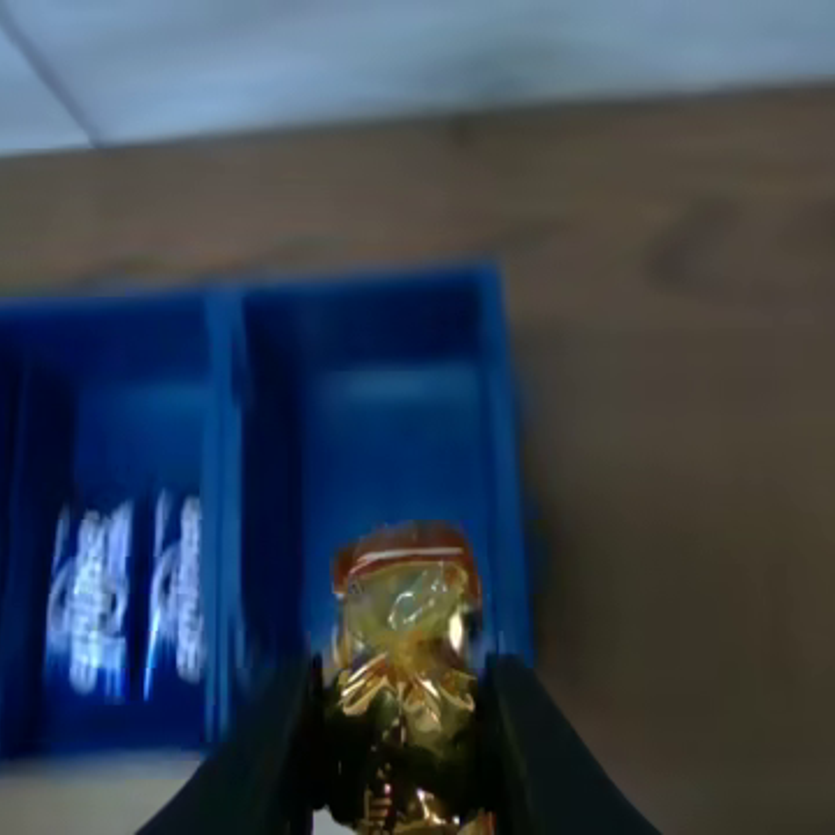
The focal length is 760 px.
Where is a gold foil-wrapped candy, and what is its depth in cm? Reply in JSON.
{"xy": [400, 694], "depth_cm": 8.4}
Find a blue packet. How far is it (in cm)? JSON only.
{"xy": [93, 548], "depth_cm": 30.4}
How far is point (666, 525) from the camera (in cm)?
32.2
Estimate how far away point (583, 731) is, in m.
0.301
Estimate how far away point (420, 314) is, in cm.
29.4
